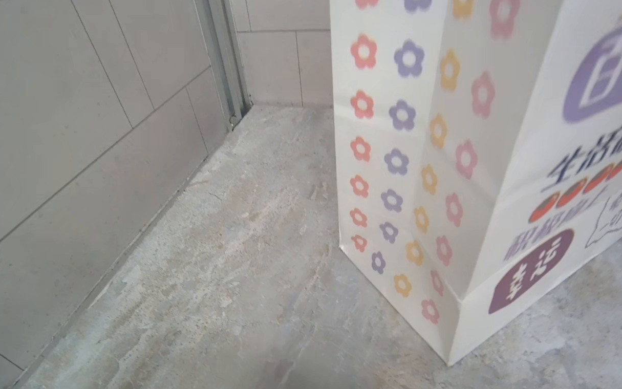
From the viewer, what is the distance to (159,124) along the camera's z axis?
0.359 metres

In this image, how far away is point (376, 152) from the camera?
0.183 meters

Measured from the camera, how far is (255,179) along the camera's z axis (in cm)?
35.2

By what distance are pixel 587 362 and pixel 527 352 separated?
30 millimetres

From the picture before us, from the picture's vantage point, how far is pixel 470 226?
141mm

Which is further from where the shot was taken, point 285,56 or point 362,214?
point 285,56

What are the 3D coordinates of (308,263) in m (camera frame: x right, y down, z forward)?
(-0.002, 0.051, 0.257)

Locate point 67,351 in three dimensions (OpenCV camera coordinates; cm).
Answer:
(-17.0, 10.2, 22.2)

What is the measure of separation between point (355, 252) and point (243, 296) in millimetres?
86

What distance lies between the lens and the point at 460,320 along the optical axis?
0.167 meters

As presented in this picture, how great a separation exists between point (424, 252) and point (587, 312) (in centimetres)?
12.2

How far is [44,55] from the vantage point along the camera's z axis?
25.6cm

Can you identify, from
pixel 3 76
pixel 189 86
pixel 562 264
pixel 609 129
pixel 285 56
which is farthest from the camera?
pixel 285 56

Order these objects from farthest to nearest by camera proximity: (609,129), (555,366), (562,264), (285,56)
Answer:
(285,56) > (562,264) > (555,366) > (609,129)

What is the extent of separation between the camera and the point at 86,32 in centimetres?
28.6

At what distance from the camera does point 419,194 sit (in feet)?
0.542

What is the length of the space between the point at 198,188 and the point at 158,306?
0.139 metres

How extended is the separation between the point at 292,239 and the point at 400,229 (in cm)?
11.2

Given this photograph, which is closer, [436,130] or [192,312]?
[436,130]

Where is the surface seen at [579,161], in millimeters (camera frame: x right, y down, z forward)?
(103, -11, 138)

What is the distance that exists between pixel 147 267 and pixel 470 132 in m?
0.255

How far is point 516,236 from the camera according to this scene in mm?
151
